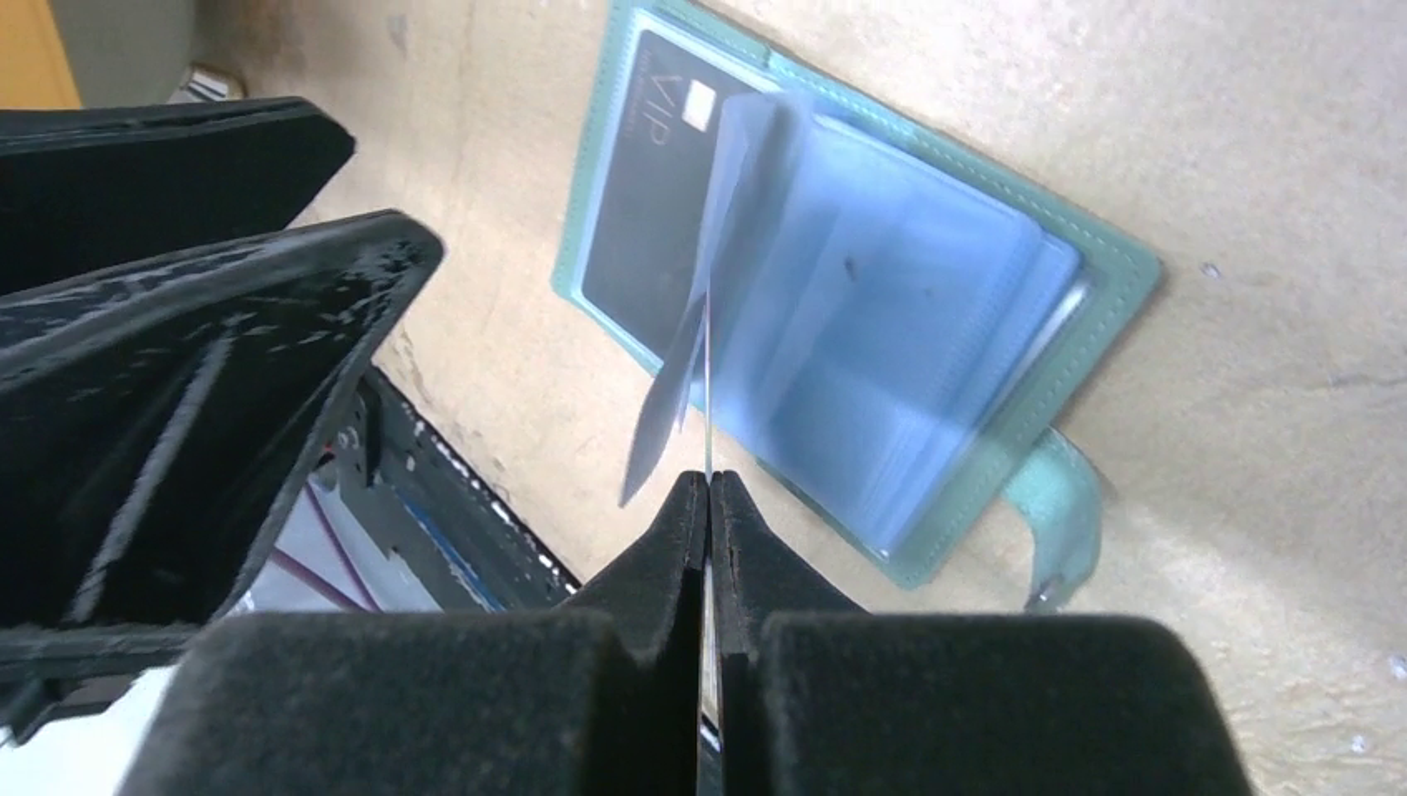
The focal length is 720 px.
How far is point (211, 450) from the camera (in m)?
0.118
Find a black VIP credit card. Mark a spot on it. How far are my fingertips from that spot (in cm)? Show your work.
Where the fingertips would meet: pixel (709, 483), depth ~ 15.0 cm
Black VIP credit card: pixel (637, 274), depth ~ 22.2 cm
Ahead = object depth - fingertip depth = 22.2 - 15.0 = 7.2 cm
Right of the fingertips ~ -2.3 cm
Down from the fingertips ~ -5.7 cm
Straight-line distance = sqrt(ahead**2 + right**2 + down**2) = sqrt(7.2**2 + (-2.3)**2 + (-5.7)**2) = 9.5 cm
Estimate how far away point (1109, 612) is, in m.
0.168
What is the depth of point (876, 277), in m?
0.166
